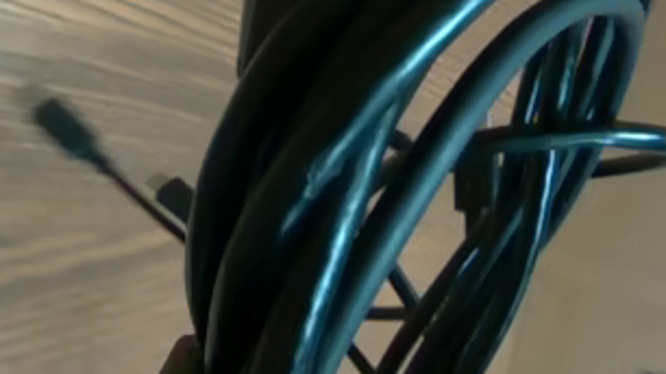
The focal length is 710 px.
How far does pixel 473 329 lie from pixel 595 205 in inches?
33.65

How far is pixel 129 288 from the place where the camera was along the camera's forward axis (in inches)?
16.35

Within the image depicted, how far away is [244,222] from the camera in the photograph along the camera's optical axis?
76 mm

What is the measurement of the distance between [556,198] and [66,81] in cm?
27.3

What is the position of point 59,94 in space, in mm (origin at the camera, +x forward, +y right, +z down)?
(345, -139, -47)

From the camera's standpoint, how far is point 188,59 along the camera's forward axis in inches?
16.17

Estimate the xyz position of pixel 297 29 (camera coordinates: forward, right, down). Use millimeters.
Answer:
(77, -4, -17)

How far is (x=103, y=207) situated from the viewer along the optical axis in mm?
386

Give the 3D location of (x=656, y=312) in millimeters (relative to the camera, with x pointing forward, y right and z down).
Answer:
(918, 388, 149)

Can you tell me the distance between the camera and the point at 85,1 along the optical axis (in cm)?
34.5

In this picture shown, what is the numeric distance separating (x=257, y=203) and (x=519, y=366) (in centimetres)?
99.6

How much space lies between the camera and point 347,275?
0.076m

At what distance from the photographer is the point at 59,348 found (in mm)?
384

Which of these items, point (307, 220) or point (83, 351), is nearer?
point (307, 220)

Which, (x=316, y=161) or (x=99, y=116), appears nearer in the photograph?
(x=316, y=161)

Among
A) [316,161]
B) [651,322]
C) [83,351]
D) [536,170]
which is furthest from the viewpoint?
[651,322]

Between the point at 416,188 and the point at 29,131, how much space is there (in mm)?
302

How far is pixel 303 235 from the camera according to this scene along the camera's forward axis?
75 millimetres

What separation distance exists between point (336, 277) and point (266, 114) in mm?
19

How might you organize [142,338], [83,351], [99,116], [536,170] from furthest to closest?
[142,338] → [83,351] → [99,116] → [536,170]

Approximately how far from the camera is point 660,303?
91.5 cm

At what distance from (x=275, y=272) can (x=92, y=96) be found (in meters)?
0.316

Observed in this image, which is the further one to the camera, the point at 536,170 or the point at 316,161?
the point at 536,170
